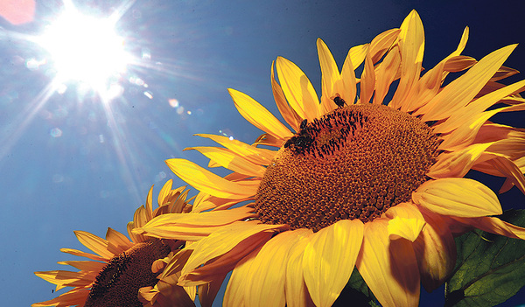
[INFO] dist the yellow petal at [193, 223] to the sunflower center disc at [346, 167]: 10.7 centimeters
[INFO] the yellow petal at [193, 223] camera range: 29.8 centimeters
